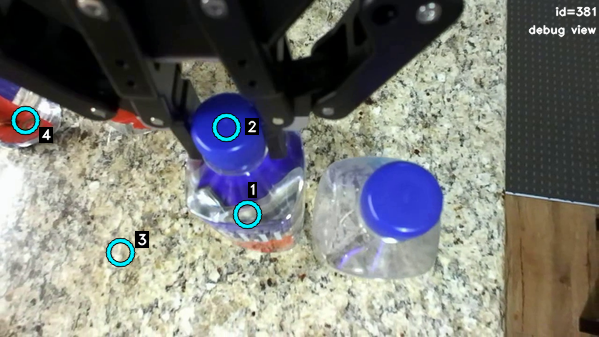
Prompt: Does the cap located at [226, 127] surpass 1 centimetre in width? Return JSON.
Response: {"result": true}

